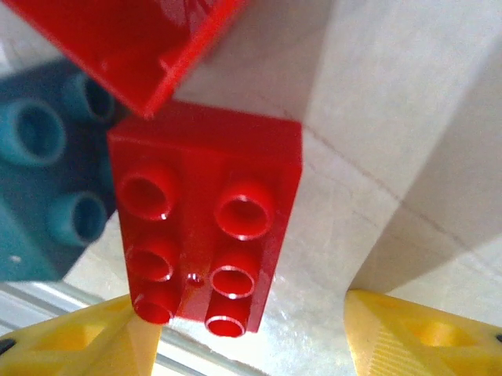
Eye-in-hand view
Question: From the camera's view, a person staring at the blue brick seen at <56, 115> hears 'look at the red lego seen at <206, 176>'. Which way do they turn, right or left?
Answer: right

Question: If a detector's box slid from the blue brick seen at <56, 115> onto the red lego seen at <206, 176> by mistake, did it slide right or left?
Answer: right

